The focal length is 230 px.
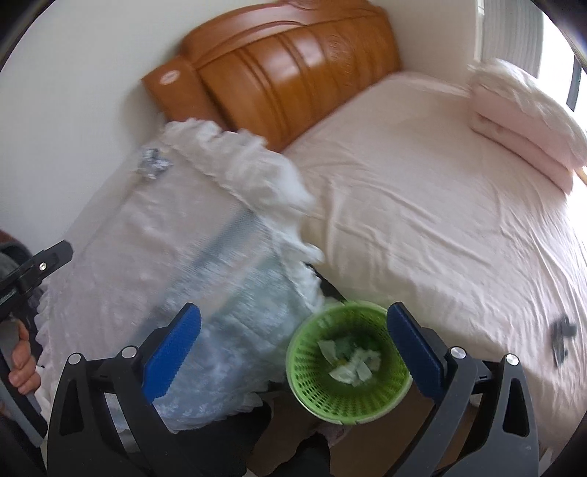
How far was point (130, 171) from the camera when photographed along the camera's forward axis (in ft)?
1.535

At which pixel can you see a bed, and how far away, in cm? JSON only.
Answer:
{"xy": [421, 201], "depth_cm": 57.7}

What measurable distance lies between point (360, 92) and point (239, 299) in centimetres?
115.2

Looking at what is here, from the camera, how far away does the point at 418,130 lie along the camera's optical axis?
2.413ft

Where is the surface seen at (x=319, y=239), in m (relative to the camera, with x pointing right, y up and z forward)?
(0.070, 0.007, 0.600)

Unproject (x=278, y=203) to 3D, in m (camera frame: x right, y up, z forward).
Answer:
(-0.019, 0.049, 0.286)

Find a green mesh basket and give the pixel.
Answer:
(304, 330)

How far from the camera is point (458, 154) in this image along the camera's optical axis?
2.086ft

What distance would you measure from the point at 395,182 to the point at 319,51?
2.051 feet

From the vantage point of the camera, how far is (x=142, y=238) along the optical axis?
305 millimetres

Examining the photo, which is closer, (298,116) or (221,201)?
(221,201)

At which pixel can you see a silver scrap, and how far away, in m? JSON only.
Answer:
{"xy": [153, 163], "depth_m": 0.368}

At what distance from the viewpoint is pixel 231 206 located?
28.7 cm

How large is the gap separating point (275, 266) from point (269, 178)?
13.4cm

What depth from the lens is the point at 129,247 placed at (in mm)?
307

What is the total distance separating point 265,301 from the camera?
0.366 metres

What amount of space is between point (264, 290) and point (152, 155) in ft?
1.131

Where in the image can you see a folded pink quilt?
(520,117)

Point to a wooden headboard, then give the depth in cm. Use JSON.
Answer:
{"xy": [286, 66], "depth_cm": 63.2}

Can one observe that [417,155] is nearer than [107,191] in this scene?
No

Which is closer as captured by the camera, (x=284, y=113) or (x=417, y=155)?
(x=417, y=155)

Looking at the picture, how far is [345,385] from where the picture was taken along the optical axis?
0.536 metres
